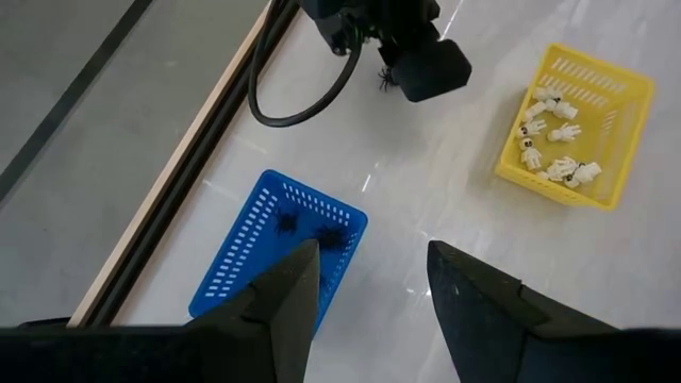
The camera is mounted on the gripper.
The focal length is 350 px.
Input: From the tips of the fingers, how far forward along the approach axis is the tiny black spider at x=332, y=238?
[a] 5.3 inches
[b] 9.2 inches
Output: [b] 9.2 inches
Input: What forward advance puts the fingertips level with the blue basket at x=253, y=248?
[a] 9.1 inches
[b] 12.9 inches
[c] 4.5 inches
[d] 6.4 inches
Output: [a] 9.1 inches
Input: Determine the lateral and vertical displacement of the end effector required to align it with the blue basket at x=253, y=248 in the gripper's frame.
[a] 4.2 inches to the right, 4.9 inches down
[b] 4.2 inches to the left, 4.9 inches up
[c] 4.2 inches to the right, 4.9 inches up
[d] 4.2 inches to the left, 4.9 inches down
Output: [d] 4.2 inches to the left, 4.9 inches down
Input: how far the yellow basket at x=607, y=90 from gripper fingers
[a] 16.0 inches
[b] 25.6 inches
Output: [a] 16.0 inches
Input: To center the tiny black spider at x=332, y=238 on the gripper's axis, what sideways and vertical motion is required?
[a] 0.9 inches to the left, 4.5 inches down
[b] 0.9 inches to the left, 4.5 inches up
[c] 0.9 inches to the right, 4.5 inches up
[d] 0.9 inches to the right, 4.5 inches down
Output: [a] 0.9 inches to the left, 4.5 inches down
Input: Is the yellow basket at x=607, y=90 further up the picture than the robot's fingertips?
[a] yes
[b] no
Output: [a] yes
